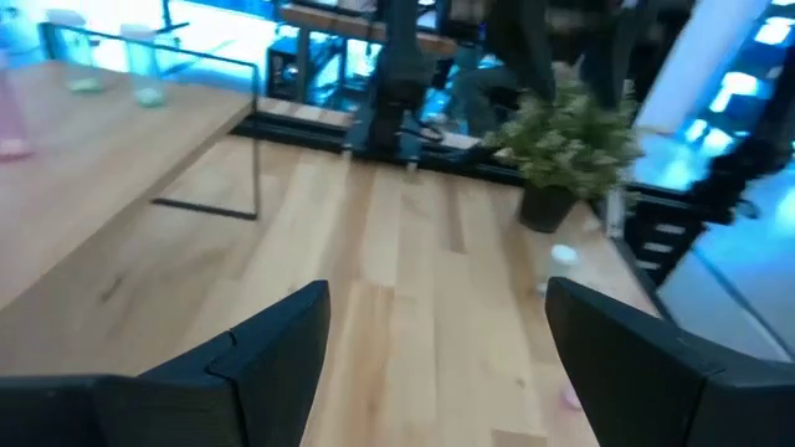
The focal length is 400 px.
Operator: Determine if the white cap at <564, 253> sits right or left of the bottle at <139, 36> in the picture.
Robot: Right.
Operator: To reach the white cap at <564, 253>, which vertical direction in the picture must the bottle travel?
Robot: Down.
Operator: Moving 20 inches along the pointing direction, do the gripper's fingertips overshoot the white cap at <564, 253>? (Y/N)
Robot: Y.
